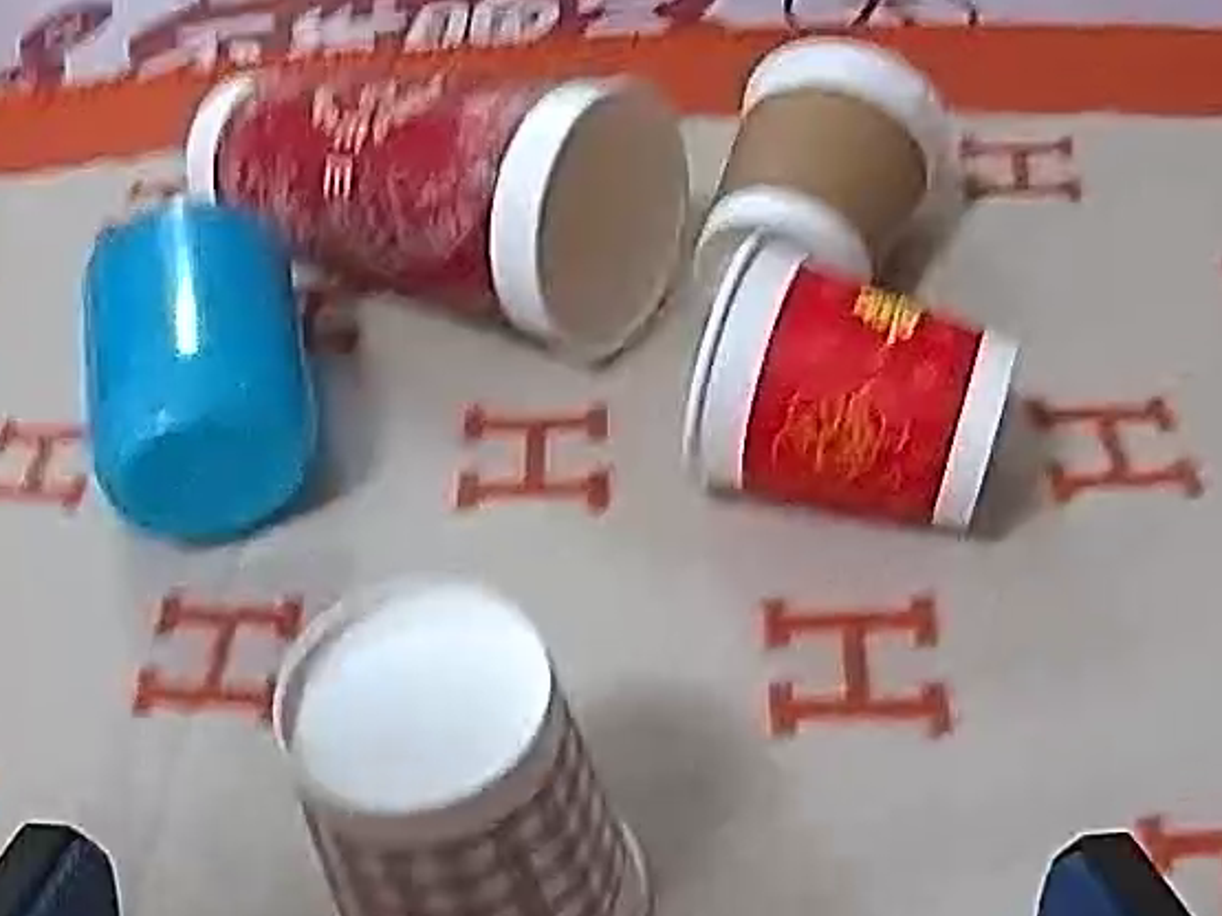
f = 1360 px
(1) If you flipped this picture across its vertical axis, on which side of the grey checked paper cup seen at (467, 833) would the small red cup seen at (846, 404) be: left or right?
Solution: Left
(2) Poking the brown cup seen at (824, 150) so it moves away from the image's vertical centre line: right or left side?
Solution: Left
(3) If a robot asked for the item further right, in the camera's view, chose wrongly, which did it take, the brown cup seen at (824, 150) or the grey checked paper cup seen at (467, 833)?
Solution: The grey checked paper cup
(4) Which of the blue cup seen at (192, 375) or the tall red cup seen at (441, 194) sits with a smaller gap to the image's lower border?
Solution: The blue cup
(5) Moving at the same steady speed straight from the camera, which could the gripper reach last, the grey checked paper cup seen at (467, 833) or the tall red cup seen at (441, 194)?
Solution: The tall red cup
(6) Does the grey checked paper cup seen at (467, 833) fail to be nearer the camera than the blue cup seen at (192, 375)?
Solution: No
